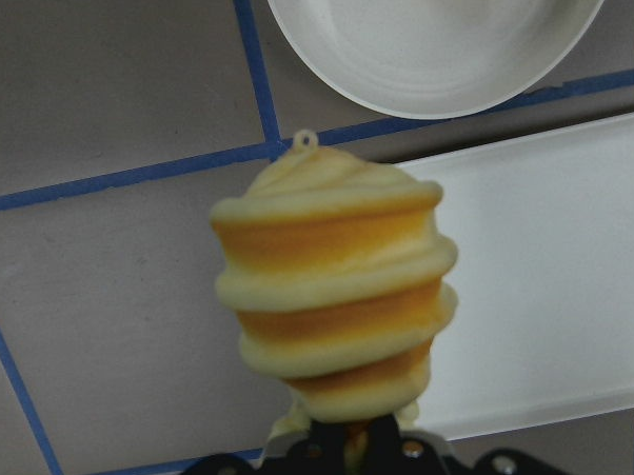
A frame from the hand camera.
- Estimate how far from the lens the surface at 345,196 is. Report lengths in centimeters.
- 10.4 centimeters
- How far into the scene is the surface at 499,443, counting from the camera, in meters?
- 0.398 meters
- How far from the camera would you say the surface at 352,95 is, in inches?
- 11.3 inches
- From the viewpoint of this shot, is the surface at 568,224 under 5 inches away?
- Nope
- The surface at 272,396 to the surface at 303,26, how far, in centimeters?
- 26.9 centimeters
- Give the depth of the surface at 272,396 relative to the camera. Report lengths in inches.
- 15.1 inches
